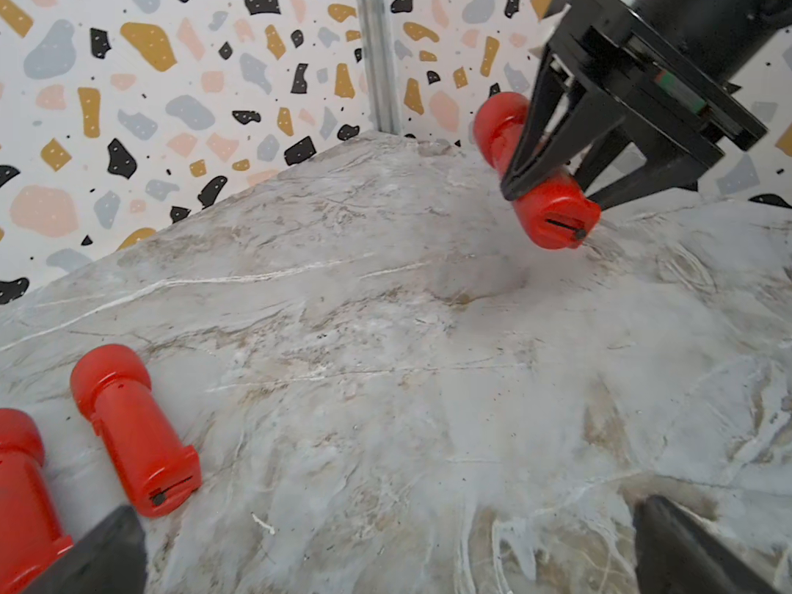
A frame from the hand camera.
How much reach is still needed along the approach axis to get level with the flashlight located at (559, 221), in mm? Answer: About 178 millimetres.
